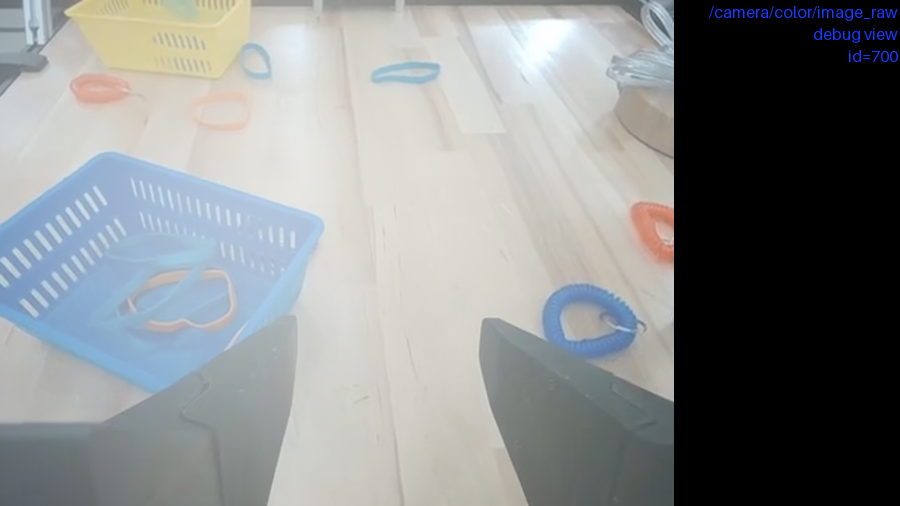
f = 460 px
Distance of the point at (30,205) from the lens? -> It's 249 millimeters away.
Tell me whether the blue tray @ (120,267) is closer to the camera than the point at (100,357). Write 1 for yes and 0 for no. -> 0
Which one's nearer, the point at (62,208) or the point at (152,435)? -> That's the point at (152,435).
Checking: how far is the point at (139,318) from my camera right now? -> Depth: 251 millimeters.
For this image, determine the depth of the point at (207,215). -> Approximately 275 millimeters.
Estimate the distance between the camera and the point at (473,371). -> Roughly 241 millimeters.
